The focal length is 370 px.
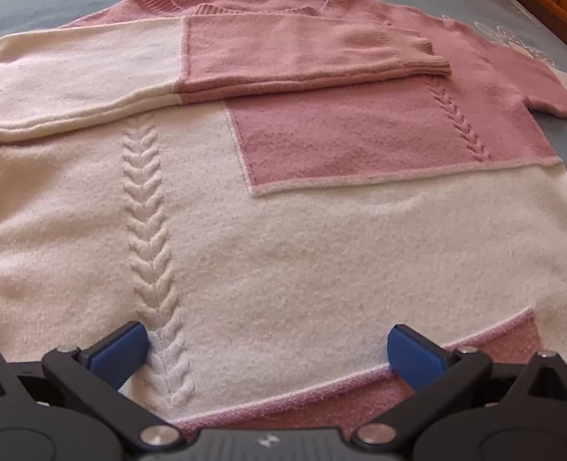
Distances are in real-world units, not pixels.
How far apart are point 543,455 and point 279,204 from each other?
15.6cm

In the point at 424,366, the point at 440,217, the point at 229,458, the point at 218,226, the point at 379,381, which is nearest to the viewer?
the point at 229,458

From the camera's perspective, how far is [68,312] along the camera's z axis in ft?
0.451

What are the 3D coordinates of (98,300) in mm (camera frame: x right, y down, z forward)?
(-80, 30, 143)

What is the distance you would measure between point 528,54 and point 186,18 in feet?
1.675

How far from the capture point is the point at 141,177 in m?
0.179

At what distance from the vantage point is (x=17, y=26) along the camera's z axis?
262mm

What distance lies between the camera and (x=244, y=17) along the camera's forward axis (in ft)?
0.921

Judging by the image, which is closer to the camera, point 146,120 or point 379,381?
point 379,381

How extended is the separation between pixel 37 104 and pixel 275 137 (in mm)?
158

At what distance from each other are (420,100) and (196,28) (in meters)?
0.189

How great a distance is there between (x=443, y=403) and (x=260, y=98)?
0.685 ft

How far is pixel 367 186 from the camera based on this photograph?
0.201 metres

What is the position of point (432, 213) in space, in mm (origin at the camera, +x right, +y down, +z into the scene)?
(86, -10, 201)

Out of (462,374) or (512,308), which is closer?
(462,374)

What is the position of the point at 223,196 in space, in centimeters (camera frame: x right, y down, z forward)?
(-2.9, -1.7, 18.0)

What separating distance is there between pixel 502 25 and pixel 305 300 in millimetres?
632

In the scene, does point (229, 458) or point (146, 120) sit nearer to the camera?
point (229, 458)

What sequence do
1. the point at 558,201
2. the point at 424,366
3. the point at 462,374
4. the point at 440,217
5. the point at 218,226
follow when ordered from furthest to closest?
the point at 558,201
the point at 440,217
the point at 218,226
the point at 424,366
the point at 462,374

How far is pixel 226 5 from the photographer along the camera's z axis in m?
0.308

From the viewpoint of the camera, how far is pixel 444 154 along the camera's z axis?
231 mm

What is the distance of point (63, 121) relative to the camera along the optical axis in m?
0.182

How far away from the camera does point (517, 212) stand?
0.218m
